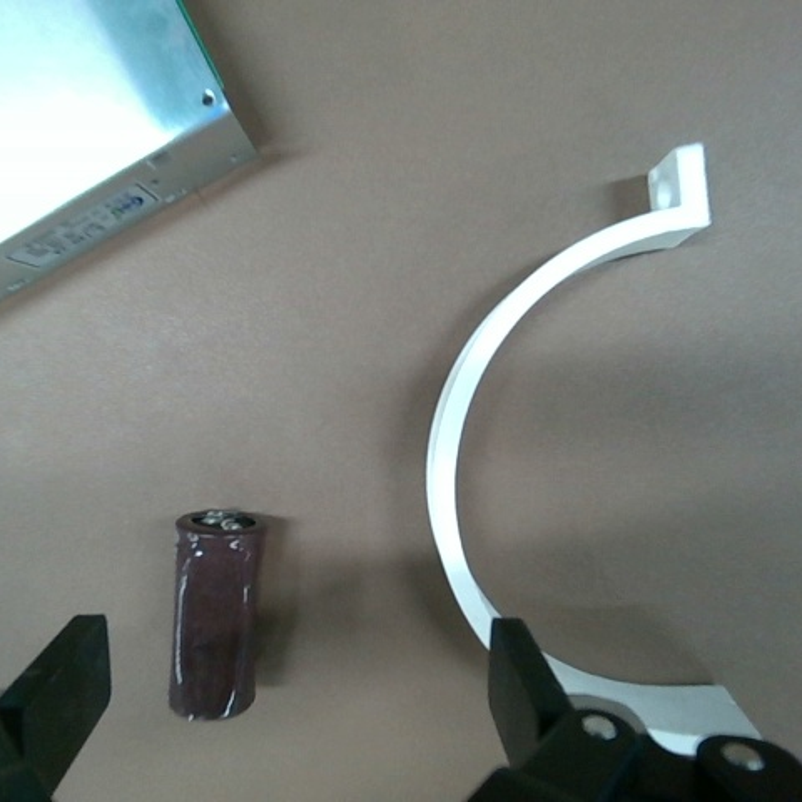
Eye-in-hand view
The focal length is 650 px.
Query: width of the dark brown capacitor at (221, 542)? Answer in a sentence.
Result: The real width of the dark brown capacitor at (221, 542) is roughly 2.5 centimeters.
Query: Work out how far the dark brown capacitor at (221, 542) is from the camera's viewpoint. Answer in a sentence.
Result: From the viewpoint of this photo, the dark brown capacitor at (221, 542) is 20.1 centimeters away.
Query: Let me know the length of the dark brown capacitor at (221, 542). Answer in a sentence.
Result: The longest visible dimension of the dark brown capacitor at (221, 542) is 6.6 centimeters.
